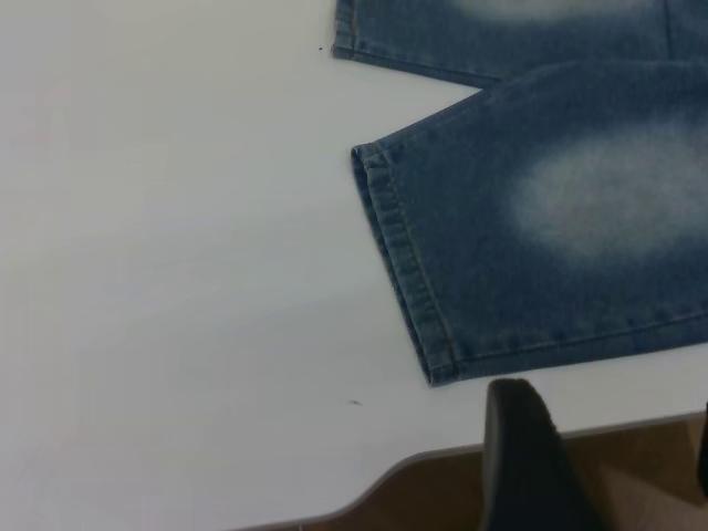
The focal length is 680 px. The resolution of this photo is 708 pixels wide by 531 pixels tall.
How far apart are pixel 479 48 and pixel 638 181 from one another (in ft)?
0.513

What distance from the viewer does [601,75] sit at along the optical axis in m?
0.487

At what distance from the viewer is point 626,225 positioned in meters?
0.450

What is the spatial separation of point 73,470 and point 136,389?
56 millimetres

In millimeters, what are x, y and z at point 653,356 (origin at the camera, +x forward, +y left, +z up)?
(411, -175, -50)

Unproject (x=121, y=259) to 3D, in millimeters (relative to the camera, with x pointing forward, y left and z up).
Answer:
(468, 165, 9)

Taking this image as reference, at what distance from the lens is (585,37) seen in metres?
0.506

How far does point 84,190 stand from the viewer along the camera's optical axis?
19.71 inches

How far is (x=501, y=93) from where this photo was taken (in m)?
0.498

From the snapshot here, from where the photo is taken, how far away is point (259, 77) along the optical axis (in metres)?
0.548

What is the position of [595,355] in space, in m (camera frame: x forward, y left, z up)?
(0.410, -0.141, -0.050)

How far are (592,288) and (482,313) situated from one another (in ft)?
0.235

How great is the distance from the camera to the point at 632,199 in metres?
0.458

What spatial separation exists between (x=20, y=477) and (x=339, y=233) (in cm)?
24.3

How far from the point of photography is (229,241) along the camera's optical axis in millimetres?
470

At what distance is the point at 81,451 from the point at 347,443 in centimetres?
15.7

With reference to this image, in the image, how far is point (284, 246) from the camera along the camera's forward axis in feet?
1.525

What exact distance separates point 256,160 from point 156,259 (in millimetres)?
104
